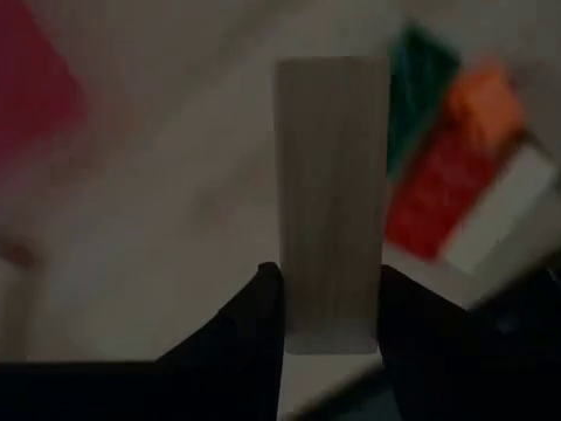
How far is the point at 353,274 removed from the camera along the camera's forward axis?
0.303 feet

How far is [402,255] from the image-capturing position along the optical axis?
0.218 meters

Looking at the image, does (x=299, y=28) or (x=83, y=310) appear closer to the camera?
(x=299, y=28)

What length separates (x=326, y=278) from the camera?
93 millimetres

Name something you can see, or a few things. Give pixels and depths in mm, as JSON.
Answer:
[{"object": "tan wooden block", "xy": [329, 187], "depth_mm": 86}]

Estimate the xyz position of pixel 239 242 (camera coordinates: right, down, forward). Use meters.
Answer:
(-0.024, 0.019, 0.224)

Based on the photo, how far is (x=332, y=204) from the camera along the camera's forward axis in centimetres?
8.8

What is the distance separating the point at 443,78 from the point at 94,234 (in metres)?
0.209

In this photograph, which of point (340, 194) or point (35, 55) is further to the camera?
point (35, 55)

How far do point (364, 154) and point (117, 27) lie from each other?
0.177 metres

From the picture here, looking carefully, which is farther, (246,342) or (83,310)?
(83,310)

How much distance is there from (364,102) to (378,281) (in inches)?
1.70

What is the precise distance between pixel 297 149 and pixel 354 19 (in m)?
0.142

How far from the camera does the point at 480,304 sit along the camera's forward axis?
223 mm

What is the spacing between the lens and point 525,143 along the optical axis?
190 millimetres

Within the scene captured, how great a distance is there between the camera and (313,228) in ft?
0.295

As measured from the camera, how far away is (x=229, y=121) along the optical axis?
0.208 meters

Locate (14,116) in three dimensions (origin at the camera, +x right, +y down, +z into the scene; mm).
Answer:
(-147, -52, 213)
